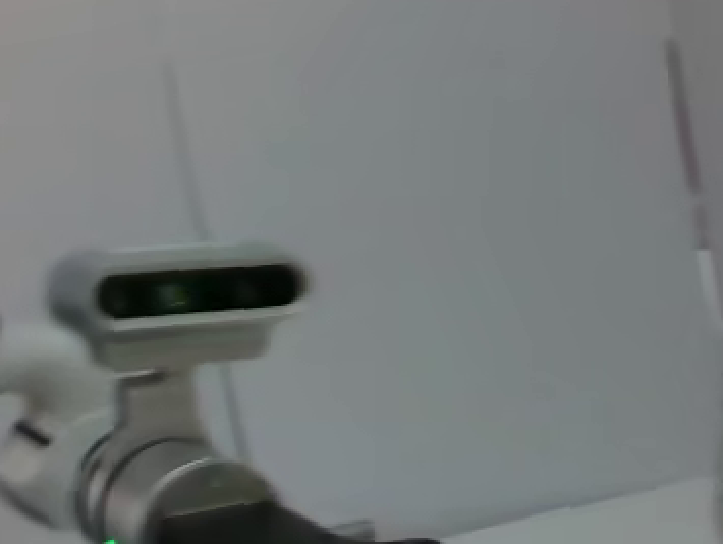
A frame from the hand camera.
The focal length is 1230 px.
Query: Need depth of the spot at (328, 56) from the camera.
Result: roughly 89.9 cm
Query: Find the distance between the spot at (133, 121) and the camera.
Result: roughly 86.4 cm
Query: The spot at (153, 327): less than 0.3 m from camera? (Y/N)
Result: N
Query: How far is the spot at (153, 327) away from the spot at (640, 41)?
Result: roughly 60.1 cm
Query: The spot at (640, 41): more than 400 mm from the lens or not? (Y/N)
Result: Y
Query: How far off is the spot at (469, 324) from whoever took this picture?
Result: roughly 93.3 cm
